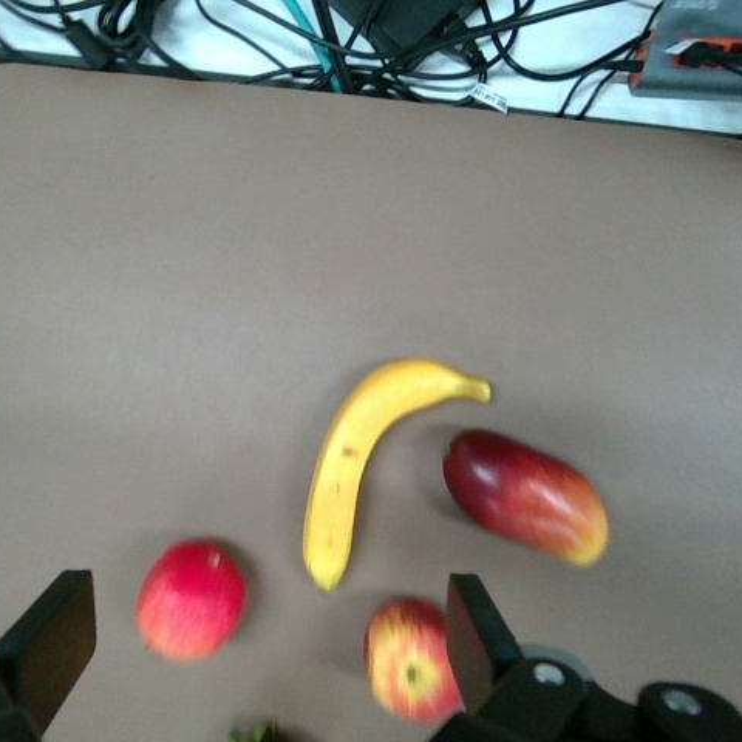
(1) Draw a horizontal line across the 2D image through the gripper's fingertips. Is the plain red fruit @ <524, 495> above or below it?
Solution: Above
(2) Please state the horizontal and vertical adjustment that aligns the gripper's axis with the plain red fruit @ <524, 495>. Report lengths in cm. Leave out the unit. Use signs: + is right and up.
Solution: +15.2, -3.5
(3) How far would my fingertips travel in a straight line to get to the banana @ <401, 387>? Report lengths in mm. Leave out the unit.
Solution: 275
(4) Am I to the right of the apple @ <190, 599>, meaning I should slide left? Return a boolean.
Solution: True
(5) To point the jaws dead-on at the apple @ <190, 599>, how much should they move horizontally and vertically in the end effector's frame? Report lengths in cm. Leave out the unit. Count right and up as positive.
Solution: -7.0, -10.9
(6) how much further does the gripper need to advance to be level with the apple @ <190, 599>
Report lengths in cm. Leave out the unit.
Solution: 23.3
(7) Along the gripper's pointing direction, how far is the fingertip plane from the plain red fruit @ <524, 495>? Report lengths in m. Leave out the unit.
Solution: 0.226
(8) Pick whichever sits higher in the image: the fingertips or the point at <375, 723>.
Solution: The fingertips
